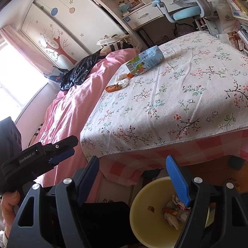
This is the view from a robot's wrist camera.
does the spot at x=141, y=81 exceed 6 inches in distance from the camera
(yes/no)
Yes.
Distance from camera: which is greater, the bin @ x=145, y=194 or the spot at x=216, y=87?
bin @ x=145, y=194
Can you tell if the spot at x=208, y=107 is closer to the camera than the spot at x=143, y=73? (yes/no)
Yes.
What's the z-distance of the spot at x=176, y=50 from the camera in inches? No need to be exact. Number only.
13
